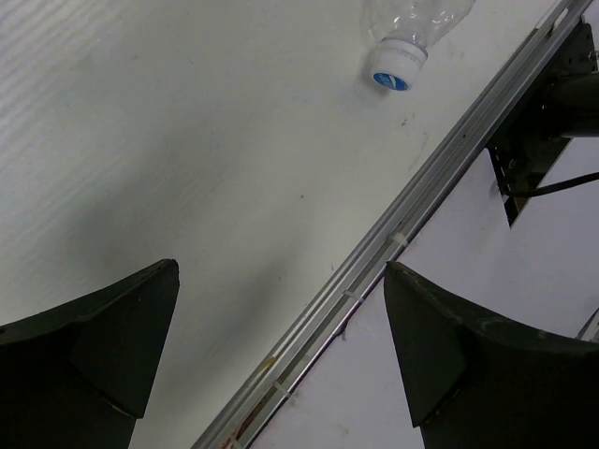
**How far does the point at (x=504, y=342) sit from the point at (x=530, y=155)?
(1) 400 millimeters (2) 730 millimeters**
1

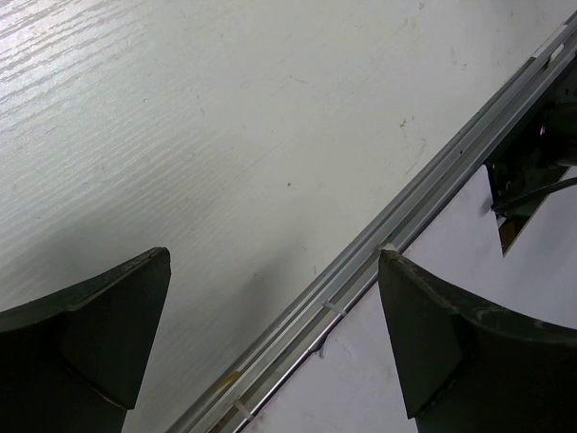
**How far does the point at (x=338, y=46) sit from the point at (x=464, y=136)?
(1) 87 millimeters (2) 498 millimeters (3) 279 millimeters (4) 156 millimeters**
4

